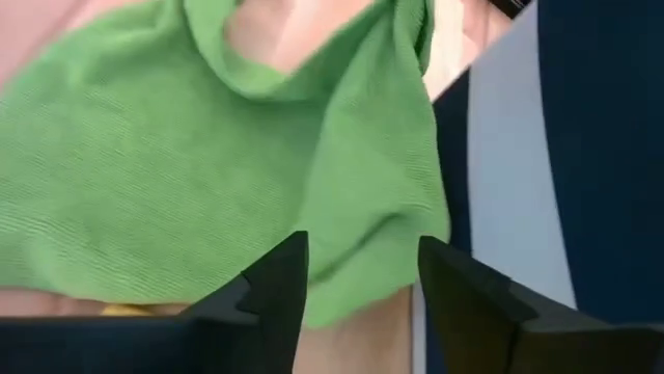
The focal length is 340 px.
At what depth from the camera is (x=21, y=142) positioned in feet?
0.653

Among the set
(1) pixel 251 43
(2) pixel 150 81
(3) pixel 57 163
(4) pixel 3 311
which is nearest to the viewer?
(4) pixel 3 311

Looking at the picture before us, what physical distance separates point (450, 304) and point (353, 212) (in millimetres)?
122

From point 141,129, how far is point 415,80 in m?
0.188

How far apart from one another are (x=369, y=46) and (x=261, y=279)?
18.2 cm

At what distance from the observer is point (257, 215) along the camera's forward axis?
10.00 inches

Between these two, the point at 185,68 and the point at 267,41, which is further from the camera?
the point at 267,41

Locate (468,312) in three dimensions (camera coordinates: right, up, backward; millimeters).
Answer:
(30, -28, -74)

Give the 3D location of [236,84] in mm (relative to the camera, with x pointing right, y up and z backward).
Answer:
(-79, 84, -273)

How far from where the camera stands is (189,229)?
22.8cm

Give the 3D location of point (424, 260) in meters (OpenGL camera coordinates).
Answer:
(0.027, -0.021, -0.098)

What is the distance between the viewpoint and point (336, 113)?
8.23 inches

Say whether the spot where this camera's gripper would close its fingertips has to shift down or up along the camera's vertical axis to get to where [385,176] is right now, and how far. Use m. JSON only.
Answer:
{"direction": "up", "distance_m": 0.026}

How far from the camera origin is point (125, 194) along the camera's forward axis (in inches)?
8.52

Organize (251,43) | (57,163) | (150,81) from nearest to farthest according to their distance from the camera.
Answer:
1. (57,163)
2. (150,81)
3. (251,43)

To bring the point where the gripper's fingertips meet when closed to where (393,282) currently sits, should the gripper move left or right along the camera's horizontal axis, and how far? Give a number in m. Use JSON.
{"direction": "right", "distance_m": 0.027}

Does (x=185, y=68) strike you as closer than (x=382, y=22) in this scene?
No

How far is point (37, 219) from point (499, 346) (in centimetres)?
24.0

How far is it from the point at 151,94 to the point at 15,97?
7.6 centimetres

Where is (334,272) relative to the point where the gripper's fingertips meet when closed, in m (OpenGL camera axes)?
(-0.009, -0.035, -0.103)

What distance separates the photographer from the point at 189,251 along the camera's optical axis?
22.4cm

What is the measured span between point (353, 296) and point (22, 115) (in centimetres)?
23.2

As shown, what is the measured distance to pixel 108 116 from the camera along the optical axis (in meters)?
0.226

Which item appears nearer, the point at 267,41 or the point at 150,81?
the point at 150,81

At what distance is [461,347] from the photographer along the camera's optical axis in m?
0.078

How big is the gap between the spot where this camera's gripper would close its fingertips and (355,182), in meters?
0.097

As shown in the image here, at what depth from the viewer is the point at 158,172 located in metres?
0.230
